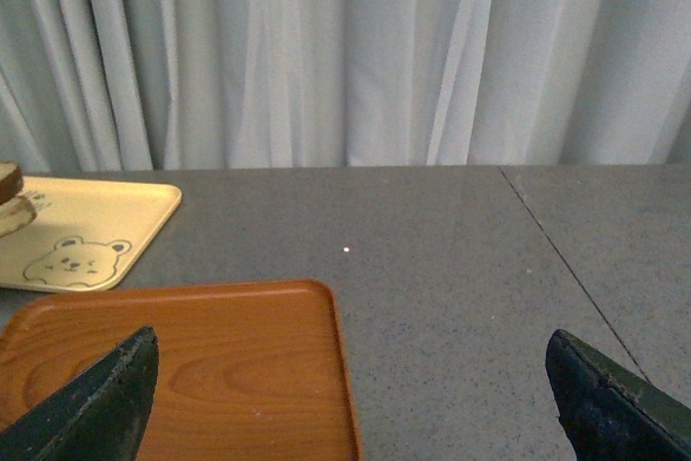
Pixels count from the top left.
Measured from the camera, the brown wooden tray seen at (x=251, y=430) is 34.4 centimetres away.
The end-effector-frame vertical offset from the gripper line to the brown wooden tray seen at (x=251, y=430) comes out to 22.6 centimetres down.
For the fingers to line up with the brown wooden tray seen at (x=251, y=430), the hand should shift 5.4 centimetres left.
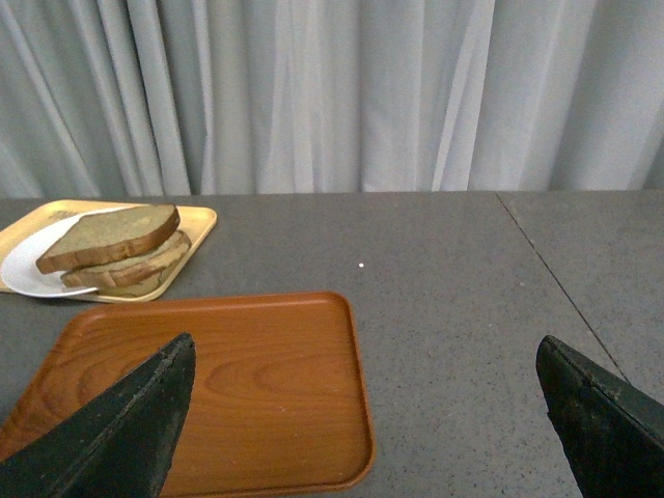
Measured from the camera, the brown wooden tray seen at (x=277, y=424) is 34.5 centimetres away.
The end-effector-frame vertical offset from the gripper line to the brown wooden tray seen at (x=277, y=424) comes out to 22.7 centimetres down.
For the fingers to line up with the brown wooden tray seen at (x=277, y=424), the hand should shift 5.4 centimetres left.
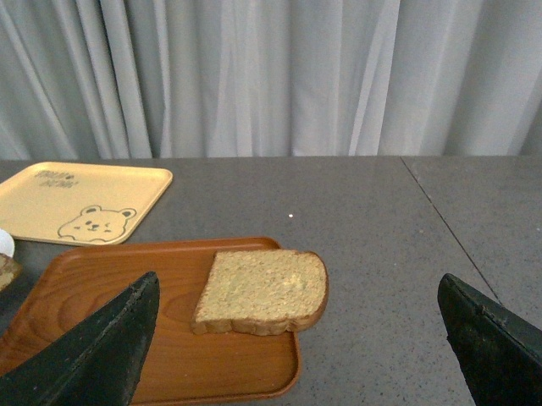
Measured from the camera, the oval bread slice seen at (x=260, y=292) is 36.8 centimetres away.
The end-effector-frame vertical offset from the gripper line to the oval bread slice seen at (x=260, y=292) comes out to 19.5 centimetres down.
For the fingers to line up with the oval bread slice seen at (x=260, y=292), the hand should shift 2.0 centimetres left.
